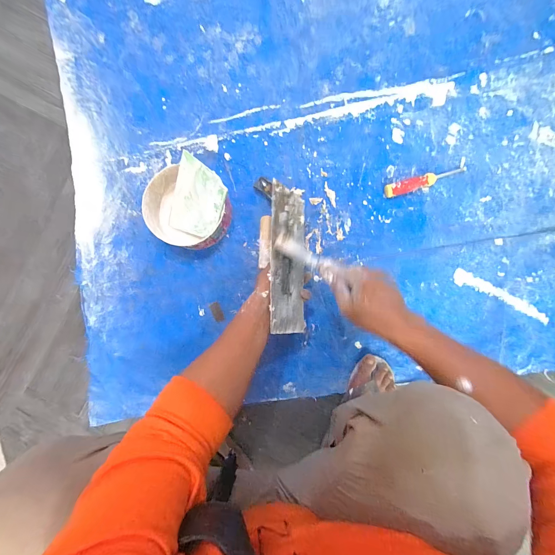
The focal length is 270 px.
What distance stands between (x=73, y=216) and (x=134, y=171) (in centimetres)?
18.3

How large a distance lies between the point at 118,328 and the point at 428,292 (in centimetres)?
72.2

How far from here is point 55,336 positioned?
665 mm

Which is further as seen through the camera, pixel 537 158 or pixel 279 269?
pixel 537 158

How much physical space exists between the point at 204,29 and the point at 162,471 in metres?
0.863

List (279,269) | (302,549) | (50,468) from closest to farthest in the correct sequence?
(302,549) < (50,468) < (279,269)

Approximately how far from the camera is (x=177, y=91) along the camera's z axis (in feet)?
2.120

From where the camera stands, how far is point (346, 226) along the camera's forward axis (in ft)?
2.015

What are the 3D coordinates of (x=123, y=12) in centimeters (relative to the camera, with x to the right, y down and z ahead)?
(-36.6, -62.7, 64.8)

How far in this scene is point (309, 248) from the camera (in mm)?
623

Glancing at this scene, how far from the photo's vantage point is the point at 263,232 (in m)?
0.515

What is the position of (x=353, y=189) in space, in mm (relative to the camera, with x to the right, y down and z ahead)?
(171, -196, 614)

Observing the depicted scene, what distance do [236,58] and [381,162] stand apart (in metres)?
0.414

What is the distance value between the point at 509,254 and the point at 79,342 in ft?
3.284

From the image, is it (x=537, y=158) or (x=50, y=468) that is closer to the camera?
(x=50, y=468)

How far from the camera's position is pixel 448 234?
60.1 cm

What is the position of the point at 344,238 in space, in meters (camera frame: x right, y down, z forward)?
(0.150, -0.087, 0.616)

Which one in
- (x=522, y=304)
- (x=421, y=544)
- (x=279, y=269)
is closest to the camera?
(x=421, y=544)

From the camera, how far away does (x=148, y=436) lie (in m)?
0.295

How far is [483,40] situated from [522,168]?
0.954 feet

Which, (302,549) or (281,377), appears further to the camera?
(281,377)

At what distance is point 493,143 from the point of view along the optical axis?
59.6 cm

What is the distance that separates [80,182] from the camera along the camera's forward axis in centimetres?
66.0
